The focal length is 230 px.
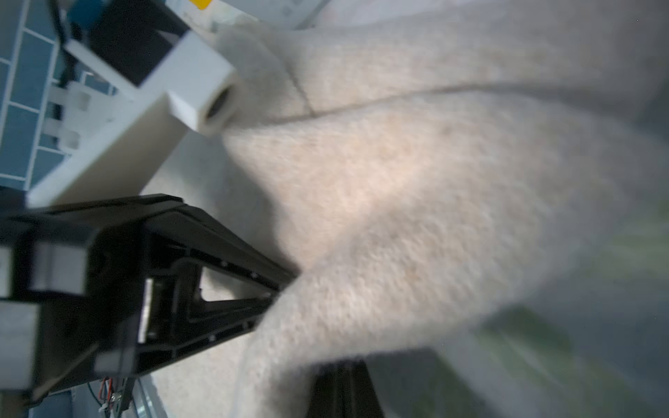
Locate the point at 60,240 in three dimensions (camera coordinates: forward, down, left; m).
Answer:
(0.071, 0.007, 0.084)

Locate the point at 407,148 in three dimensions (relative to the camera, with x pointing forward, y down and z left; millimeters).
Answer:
(69, -18, -21)

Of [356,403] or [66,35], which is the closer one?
[356,403]

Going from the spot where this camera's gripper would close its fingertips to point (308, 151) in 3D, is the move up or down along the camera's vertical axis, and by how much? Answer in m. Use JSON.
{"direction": "up", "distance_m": 0.074}

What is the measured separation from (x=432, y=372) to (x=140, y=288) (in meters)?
0.121

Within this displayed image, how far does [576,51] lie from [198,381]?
261 millimetres

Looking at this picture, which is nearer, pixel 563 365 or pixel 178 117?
pixel 563 365

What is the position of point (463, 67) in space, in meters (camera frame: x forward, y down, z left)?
(0.077, -0.045, -0.042)

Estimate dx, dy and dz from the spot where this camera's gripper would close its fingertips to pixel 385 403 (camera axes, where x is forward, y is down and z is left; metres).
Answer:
(0.009, 0.028, -0.022)

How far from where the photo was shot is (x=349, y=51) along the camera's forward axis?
100 mm

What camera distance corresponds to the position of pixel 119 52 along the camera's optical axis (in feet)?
0.298

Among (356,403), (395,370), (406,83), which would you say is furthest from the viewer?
(395,370)

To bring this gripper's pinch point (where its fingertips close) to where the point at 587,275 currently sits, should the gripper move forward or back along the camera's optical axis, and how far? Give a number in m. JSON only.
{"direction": "back", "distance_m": 0.023}

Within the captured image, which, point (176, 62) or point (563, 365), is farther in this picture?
point (176, 62)

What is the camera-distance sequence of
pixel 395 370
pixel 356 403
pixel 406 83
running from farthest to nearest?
pixel 395 370 > pixel 406 83 > pixel 356 403

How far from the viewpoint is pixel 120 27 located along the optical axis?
90 millimetres

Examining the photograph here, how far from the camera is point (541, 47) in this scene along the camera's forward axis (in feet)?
0.245

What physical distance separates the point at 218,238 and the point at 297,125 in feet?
0.196

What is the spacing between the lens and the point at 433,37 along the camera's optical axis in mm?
85

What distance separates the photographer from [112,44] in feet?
0.296

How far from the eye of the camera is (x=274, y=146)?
98mm

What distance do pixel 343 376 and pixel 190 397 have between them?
178 mm

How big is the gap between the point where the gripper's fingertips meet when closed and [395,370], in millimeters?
30

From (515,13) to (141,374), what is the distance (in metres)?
0.189

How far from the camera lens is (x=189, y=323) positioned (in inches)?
4.31

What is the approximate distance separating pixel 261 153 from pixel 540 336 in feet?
0.394

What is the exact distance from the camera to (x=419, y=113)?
0.223 ft
